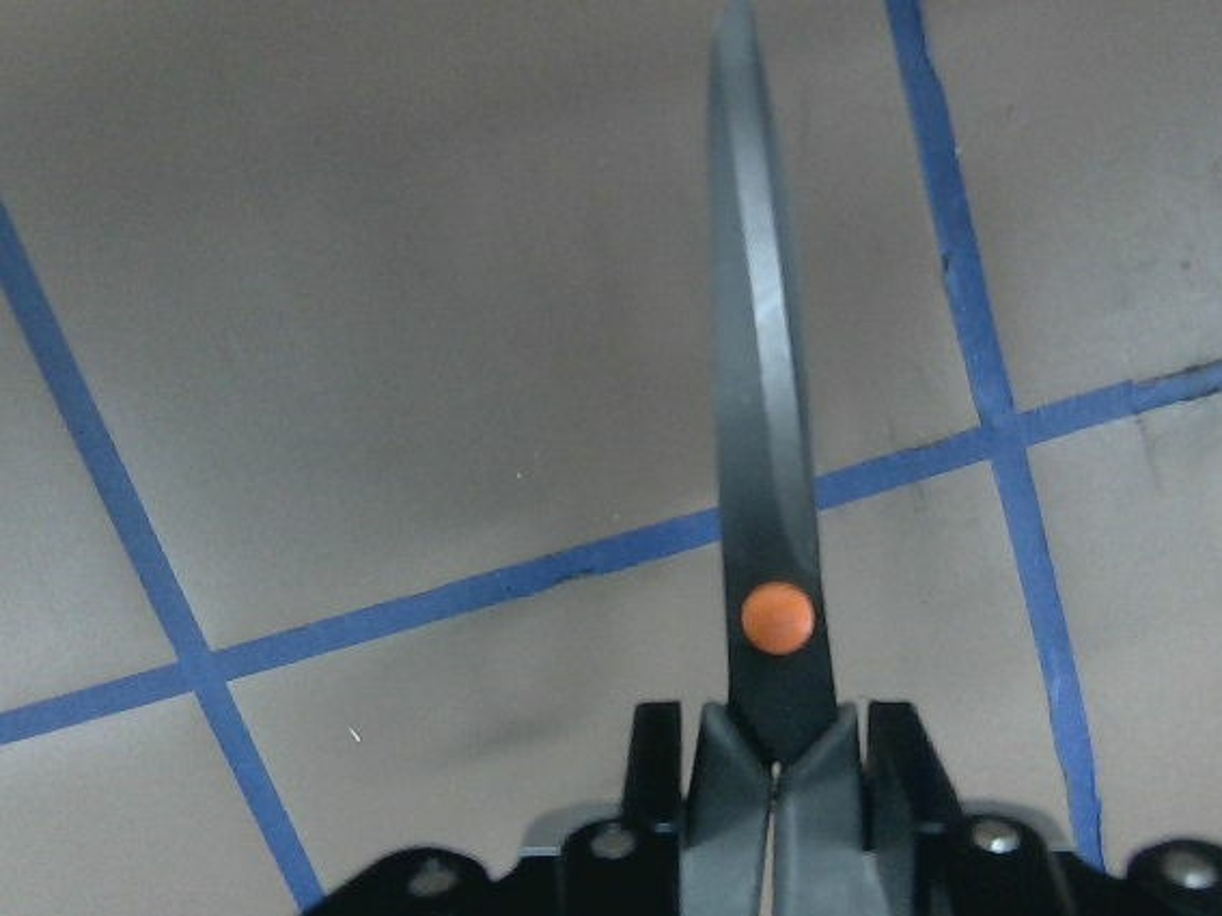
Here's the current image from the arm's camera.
**Question:** The orange pivot is how far from the camera?
(A) 14 cm (B) 79 cm (C) 44 cm (D) 25 cm
**Answer:** A

**Question:** For a two-finger grasp, how wide is the orange pivot? Measure in centimetres.
**Answer:** 1 cm

